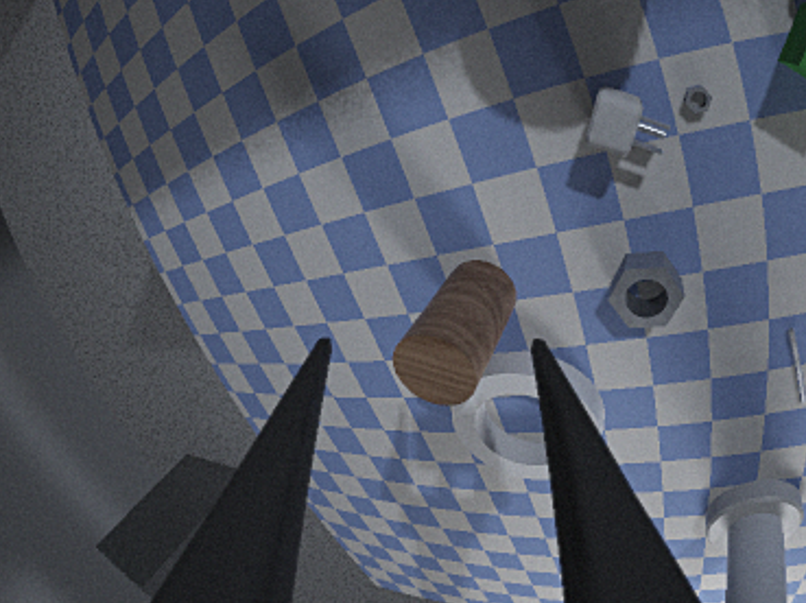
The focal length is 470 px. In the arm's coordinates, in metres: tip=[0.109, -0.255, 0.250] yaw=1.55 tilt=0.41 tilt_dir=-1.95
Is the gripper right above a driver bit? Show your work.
Driver bit: pixel (798, 365)
Going straight down, the gripper lands at: (545, 164)
Error right in the image ≈ 0.190 m
Error up in the image ≈ -0.094 m
Image right, in the arm's axes = (cos(yaw), sin(yaw)) = (cos(1.55), sin(1.55)) = (0.021, 1.000)
Image up, in the arm's axes = (-sin(yaw), cos(yaw)) = (-1.000, 0.021)
Move = error right × image right + error up × image up = 0.190 × (0.021, 1.000) + (-0.094) × (-1.000, 0.021) = (0.098, 0.188) m
New position = tip + move = (0.109, -0.255) + (0.098, 0.188) = (0.207, -0.067) m
Length of the move = √(0.098² + 0.188²) = 0.212 m
Lined up (within 0.02 m)? 0.212 ≥ 0.02, so no
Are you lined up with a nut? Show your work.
Nut: pixel (706, 101)
Going straight down, the gripper lands at: (545, 164)
Error right in the image ≈ 0.081 m
Error up in the image ≈ 0.051 m
Image right, in the arm's axes = (cos(yaw), sin(yaw)) = (cos(1.55), sin(1.55)) = (0.021, 1.000)
Image up, in the arm's axes = (-sin(yaw), cos(yaw)) = (-1.000, 0.021)
Move = error right × image right + error up × image up = 0.081 × (0.021, 1.000) + 0.051 × (-1.000, 0.021) = (-0.049, 0.082) m
New position = tip + move = (0.109, -0.255) + (-0.049, 0.082) = (0.060, -0.173) m
Length of the move = √((-0.049)² + 0.082²) = 0.096 m
Lined up (within 0.02 m)? 0.096 ≥ 0.02, so no
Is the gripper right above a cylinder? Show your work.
Cylinder: pixel (455, 335)
Going straight down, the gripper lands at: (545, 164)
Error right in the image ≈ -0.024 m
Error up in the image ≈ -0.071 m
Image right, in the arm's axes = (cos(yaw), sin(yaw)) = (cos(1.55), sin(1.55)) = (0.021, 1.000)
Image up, in the arm's axes = (-sin(yaw), cos(yaw)) = (-1.000, 0.021)
Move = error right × image right + error up × image up = -0.024 × (0.021, 1.000) + (-0.071) × (-1.000, 0.021) = (0.070, -0.025) m
New position = tip + move = (0.109, -0.255) + (0.070, -0.025) = (0.179, -0.280) m
Length of the move = √(0.070² + (-0.025)²) = 0.074 m
Lined up (within 0.02 m)? 0.074 ≥ 0.02, so no
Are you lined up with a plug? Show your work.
Plug: pixel (621, 123)
Going straight down, the gripper lands at: (545, 164)
Error right in the image ≈ 0.038 m
Error up in the image ≈ 0.036 m
Image right, in the arm's axes = (cos(yaw), sin(yaw)) = (cos(1.55), sin(1.55)) = (0.021, 1.000)
Image up, in the arm's axes = (-sin(yaw), cos(yaw)) = (-1.000, 0.021)
Move = error right × image right + error up × image up = 0.038 × (0.021, 1.000) + 0.036 × (-1.000, 0.021) = (-0.035, 0.039) m
New position = tip + move = (0.109, -0.255) + (-0.035, 0.039) = (0.074, -0.216) m
Length of the move = √((-0.035)² + 0.039²) = 0.052 m
Lined up (within 0.02 m)? 0.052 ≥ 0.02, so no
